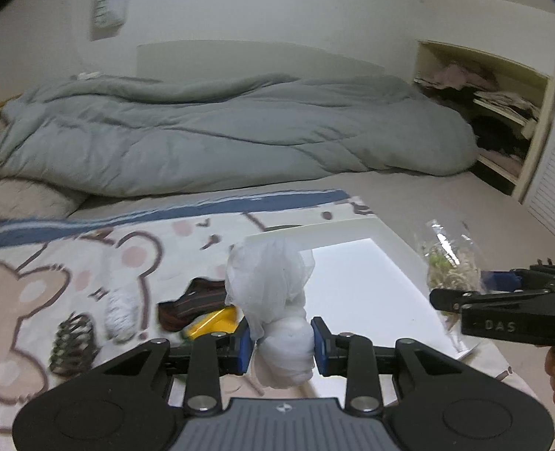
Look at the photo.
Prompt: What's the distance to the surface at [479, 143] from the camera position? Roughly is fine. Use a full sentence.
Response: The depth of the surface at [479, 143] is 111 centimetres.

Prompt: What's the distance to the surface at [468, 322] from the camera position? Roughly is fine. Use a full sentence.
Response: The depth of the surface at [468, 322] is 14 centimetres.

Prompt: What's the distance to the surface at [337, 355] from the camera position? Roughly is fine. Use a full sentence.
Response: The depth of the surface at [337, 355] is 10 centimetres.

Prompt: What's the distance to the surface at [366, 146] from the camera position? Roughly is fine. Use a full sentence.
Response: The depth of the surface at [366, 146] is 86 centimetres.

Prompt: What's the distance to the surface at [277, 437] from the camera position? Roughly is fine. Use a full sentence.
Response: The depth of the surface at [277, 437] is 5 centimetres.

